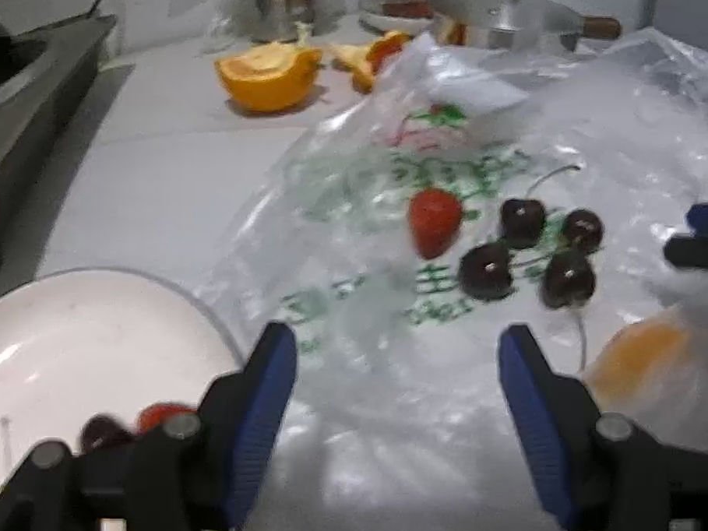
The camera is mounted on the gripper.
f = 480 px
<question>which is nearer, the plastic bag at (398, 481) or the white plate at (69, 347)</question>
<answer>The nearer one is the plastic bag.</answer>
<question>Planning a pinch grasp on the strawberry at (433, 210): how wide is it?</question>
<answer>Close to 30 mm.</answer>
